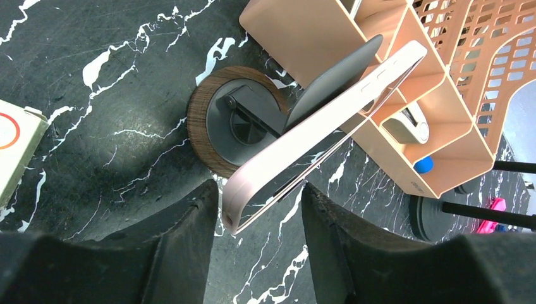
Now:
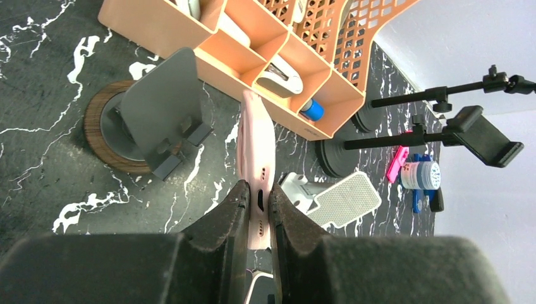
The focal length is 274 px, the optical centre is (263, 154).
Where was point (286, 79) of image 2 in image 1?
[415, 125]
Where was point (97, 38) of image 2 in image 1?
[233, 41]
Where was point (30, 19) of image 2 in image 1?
[176, 9]
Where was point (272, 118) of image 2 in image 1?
[377, 162]
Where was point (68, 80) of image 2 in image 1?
[195, 82]
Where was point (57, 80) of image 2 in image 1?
[185, 81]
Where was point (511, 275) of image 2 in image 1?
out of view
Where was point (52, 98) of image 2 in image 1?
[175, 101]
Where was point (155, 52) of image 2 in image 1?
[284, 67]
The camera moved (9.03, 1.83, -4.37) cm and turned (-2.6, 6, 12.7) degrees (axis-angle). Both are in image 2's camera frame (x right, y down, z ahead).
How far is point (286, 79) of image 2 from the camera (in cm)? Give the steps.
Same point in image 1: (415, 125)
Lens distortion: small
Without the rotation = (415, 125) rotated by (2.6, -6, -12.7) degrees = (370, 86)
Parallax in x = 370 - 286 = 84 px
Pixels from centre = 370 - 263 = 107 px
Depth = (focal length * move right - pixels from centre * move ahead) / parallax = (274 * 9.03 - 107 * (-4.37)) / 84 = (2474.22 - (-467.59)) / 84 = 2941.81 / 84 = 35.0 cm
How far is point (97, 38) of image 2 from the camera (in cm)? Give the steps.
Same point in image 1: (233, 41)
Lens distortion: small
Without the rotation = (233, 41) rotated by (2.6, -6, -12.7) degrees = (176, 37)
Parallax in x = 176 - 97 = 79 px
Pixels from centre = 176 - 263 = -87 px
Depth = (focal length * move right - pixels from centre * move ahead) / parallax = (274 * 9.03 - (-87) * (-4.37)) / 79 = (2474.22 - 380.19) / 79 = 2094.03 / 79 = 26.5 cm
